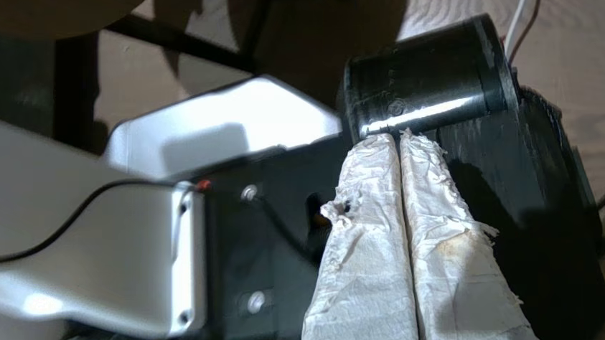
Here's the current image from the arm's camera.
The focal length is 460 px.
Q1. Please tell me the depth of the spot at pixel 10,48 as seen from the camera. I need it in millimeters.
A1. I'd estimate 853 mm.

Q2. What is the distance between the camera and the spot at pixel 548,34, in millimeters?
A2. Close to 692 mm.

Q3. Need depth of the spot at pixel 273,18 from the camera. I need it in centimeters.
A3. The camera is 87.3 cm from the spot at pixel 273,18.

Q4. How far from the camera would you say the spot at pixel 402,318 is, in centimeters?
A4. The camera is 6.9 cm from the spot at pixel 402,318.

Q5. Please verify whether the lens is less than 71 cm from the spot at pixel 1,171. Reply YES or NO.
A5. YES

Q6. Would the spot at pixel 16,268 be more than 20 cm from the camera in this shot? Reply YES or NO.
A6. YES

